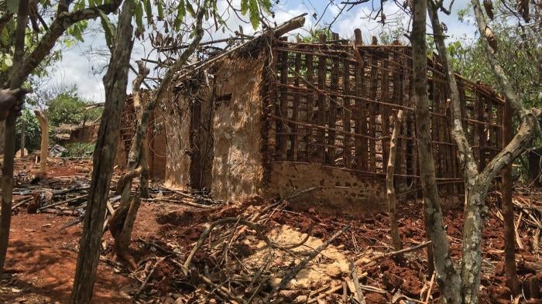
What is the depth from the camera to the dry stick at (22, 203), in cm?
653.1
